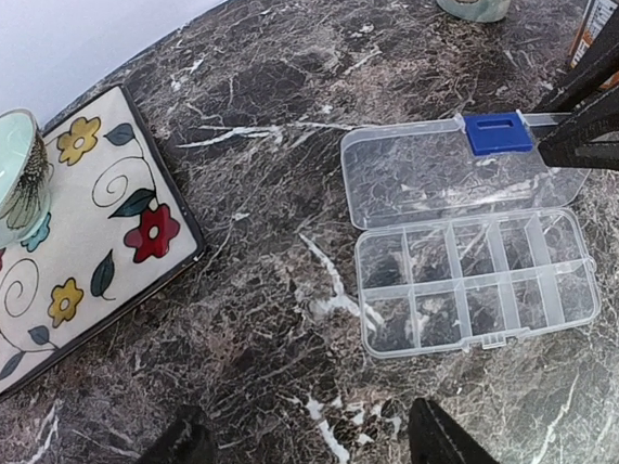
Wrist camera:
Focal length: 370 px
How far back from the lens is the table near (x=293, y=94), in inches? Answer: About 10.6 in.
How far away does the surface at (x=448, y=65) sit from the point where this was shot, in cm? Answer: About 26.3 cm.
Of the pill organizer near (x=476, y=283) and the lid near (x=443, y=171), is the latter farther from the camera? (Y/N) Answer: N.
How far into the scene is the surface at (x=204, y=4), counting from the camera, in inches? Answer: About 14.8 in.
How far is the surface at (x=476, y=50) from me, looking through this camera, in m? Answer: About 0.269 m.
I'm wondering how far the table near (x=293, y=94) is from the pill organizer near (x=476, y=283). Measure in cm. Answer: About 18.6 cm.
